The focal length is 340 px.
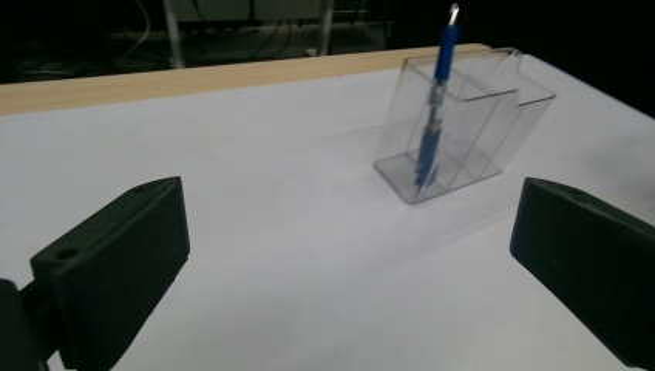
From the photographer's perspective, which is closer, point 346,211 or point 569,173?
point 346,211

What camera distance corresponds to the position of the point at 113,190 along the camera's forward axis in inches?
9.87

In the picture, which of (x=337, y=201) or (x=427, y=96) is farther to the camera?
(x=337, y=201)

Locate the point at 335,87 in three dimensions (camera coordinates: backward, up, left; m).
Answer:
(-0.409, 0.120, -0.010)

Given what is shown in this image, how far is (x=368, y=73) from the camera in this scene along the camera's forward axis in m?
0.447

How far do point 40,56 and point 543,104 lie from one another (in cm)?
182.6

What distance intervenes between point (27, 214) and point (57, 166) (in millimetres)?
49

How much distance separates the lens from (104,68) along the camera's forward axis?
4.932 ft

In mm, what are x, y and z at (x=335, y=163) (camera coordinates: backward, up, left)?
(-310, 21, -8)

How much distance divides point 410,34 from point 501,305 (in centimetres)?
135.4

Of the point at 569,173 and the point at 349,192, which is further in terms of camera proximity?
the point at 569,173

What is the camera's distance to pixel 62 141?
28.0 cm

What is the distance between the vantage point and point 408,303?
21.9 cm

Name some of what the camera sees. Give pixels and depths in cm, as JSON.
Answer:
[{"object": "pen", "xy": [433, 116], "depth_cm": 23.6}, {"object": "organiser", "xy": [496, 130], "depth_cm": 26.3}]

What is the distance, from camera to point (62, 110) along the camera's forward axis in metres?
0.309

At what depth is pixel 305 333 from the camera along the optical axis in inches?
7.72

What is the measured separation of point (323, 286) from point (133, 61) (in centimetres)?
182.0

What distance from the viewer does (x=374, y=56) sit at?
0.542m
